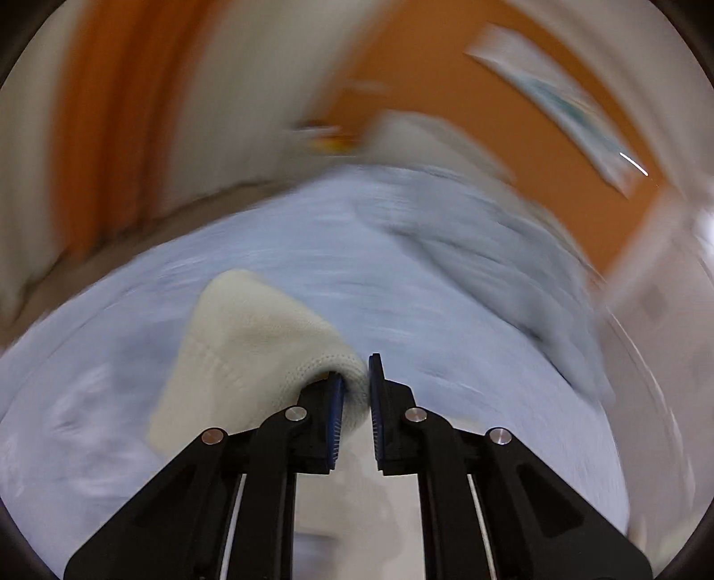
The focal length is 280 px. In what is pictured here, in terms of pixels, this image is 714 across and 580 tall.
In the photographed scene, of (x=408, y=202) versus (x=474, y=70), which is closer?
(x=408, y=202)

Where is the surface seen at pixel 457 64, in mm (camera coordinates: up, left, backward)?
(1333, -590, -1122)

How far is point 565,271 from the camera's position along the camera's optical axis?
49.86 inches

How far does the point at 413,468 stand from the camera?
6.5 cm

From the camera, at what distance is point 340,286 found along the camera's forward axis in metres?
0.47

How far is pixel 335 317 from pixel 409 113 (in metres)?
1.42

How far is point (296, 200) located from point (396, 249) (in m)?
0.29

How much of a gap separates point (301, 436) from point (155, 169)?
41.98 inches

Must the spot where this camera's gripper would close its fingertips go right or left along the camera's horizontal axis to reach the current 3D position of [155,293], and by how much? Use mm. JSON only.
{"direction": "left", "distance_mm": 239}

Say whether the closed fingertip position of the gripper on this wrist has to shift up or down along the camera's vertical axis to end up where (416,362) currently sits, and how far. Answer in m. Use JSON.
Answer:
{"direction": "down", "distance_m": 0.088}

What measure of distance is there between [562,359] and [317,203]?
1042 millimetres

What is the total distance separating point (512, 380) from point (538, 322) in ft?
1.16

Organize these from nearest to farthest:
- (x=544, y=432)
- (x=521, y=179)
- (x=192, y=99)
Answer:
(x=544, y=432)
(x=192, y=99)
(x=521, y=179)

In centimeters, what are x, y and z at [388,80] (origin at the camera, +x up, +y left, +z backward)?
(127.2, -18.9, -130.0)

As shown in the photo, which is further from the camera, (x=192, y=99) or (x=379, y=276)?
(x=192, y=99)

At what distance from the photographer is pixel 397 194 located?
862 millimetres

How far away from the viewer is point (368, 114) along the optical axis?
4.679 ft

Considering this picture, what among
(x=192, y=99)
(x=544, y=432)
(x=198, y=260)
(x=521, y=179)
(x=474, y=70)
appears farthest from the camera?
(x=521, y=179)

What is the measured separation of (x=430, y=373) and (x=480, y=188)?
1.24 m

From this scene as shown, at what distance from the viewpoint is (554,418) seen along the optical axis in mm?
578

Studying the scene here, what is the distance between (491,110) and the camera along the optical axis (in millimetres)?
1222

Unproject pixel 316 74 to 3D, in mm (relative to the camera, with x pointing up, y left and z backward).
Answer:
(1212, 230, -1176)

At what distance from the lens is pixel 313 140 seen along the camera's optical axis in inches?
54.98

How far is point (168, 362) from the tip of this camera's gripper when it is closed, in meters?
0.21

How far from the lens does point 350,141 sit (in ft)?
4.87

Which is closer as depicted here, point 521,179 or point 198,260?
point 198,260

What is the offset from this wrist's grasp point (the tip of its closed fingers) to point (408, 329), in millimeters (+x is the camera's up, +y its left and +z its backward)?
(-39, -95, -363)
